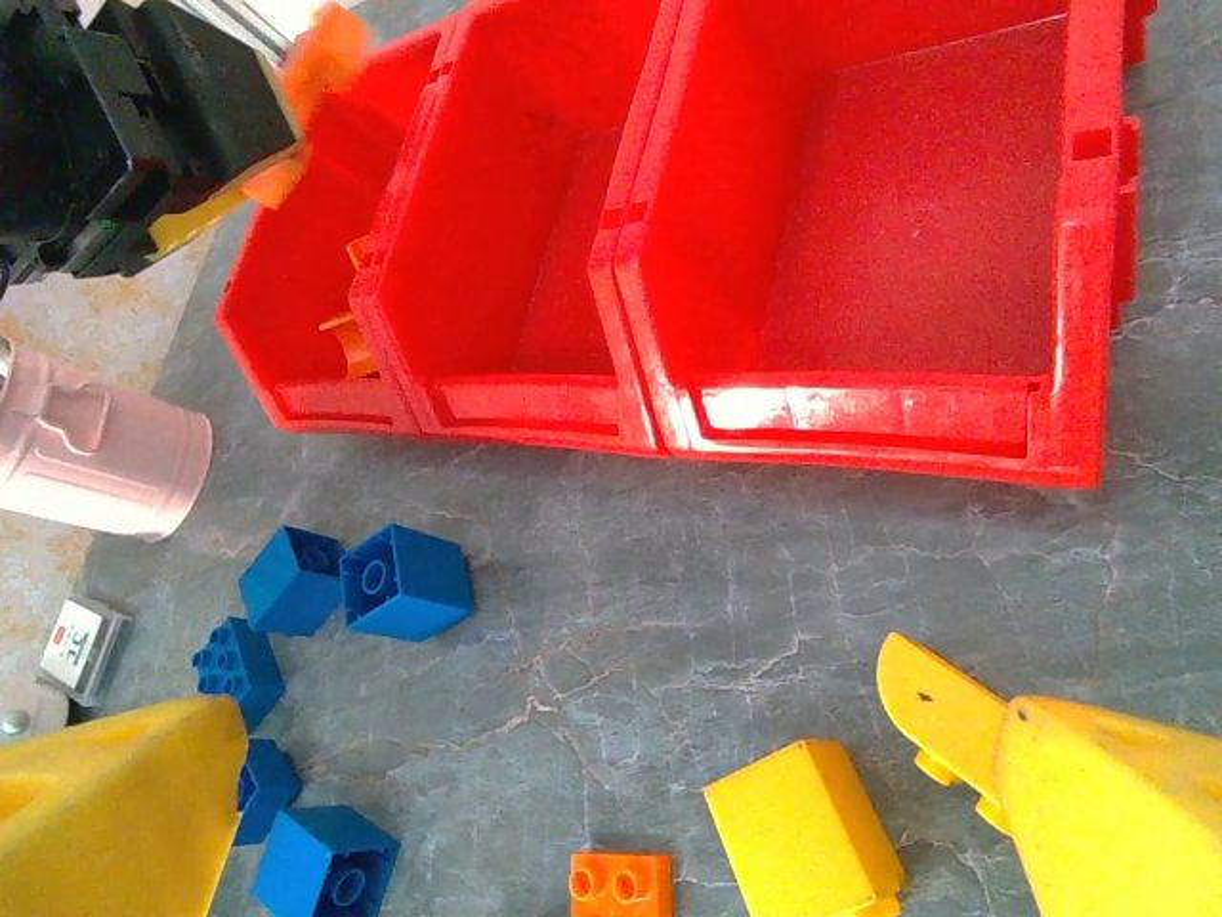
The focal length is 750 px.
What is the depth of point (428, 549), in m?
0.299
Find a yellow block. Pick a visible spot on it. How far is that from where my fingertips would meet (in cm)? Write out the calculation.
Where the fingertips would meet: at (621, 733), depth ≈ 9.3 cm
Yellow block: at (808, 849), depth ≈ 18.0 cm
Forward = object depth - fingertip depth = 18.0 - 9.3 = 8.7 cm
Right of the fingertips ≈ 4.6 cm
Down from the fingertips ≈ 6.1 cm
Distance = √(forward² + right² + down²) = √(8.7² + 4.6² + 6.1²) = 11.6 cm
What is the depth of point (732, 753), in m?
0.230
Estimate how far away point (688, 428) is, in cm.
23.0
